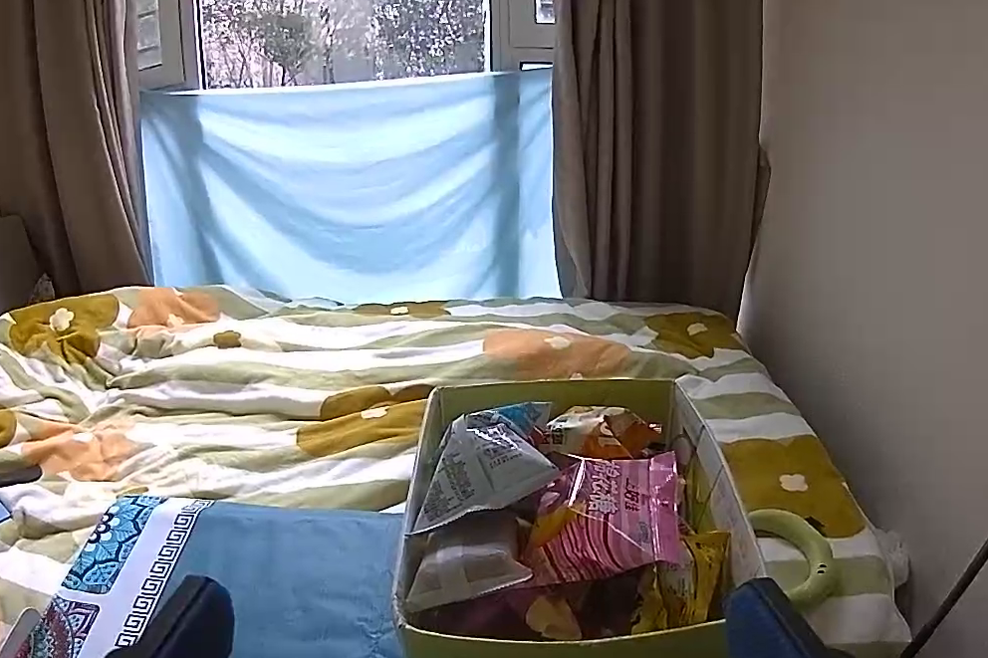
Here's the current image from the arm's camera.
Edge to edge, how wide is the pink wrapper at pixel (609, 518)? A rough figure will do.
97 mm

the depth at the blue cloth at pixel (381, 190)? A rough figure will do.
1609 mm

